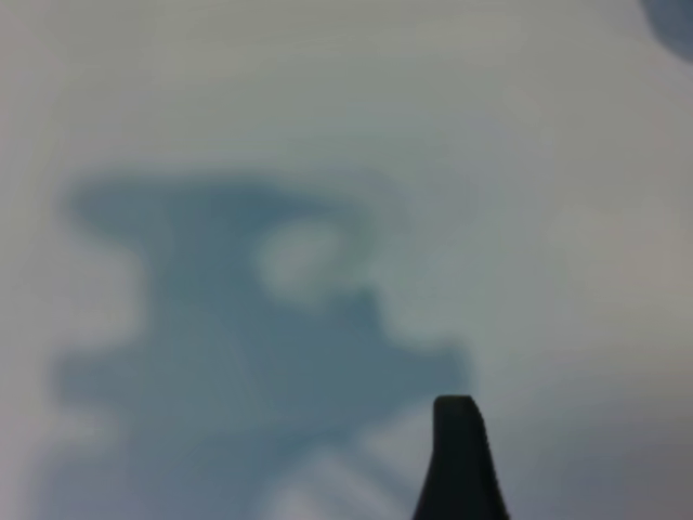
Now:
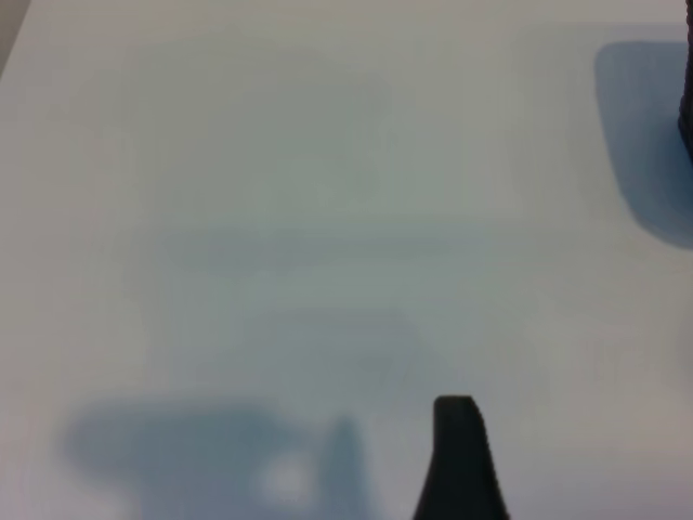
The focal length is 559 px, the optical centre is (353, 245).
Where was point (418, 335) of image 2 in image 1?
[407, 242]
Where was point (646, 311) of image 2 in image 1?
[673, 196]
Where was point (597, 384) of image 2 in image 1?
[608, 286]
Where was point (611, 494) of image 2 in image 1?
[615, 405]
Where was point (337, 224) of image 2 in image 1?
[305, 107]
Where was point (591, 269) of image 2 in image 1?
[612, 147]
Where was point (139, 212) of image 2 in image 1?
[57, 104]
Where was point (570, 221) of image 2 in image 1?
[590, 86]
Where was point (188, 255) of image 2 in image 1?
[127, 157]
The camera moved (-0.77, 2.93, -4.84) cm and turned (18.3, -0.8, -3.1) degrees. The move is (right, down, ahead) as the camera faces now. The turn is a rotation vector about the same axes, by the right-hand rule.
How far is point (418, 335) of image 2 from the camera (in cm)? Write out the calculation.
Same point in image 1: (407, 242)
Lens distortion: small
Without the rotation = (407, 242) rotated by (-18.3, 0.8, 3.1) degrees = (413, 430)
Shift in y = 430 - 335 = 95 px
Pixels from centre = 430 - 245 = 185 px
Depth = (focal length · move down - pixels from centre · move ahead) / shift = (559 · 2.93 - 185 · (-4.84)) / 95 = (1637.87 - (-895.4)) / 95 = 2533.27 / 95 = 26.7 cm
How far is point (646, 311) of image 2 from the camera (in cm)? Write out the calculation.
Same point in image 1: (673, 196)
Lens distortion: small
Without the rotation = (673, 196) rotated by (-18.3, 0.8, 3.1) degrees = (690, 396)
Shift in y = 396 - 311 = 85 px
Pixels from centre = 396 - 245 = 151 px
Depth = (focal length · move down - pixels from centre · move ahead) / shift = (559 · 2.93 - 151 · (-4.84)) / 85 = (1637.87 - (-730.84)) / 85 = 2368.71 / 85 = 27.9 cm
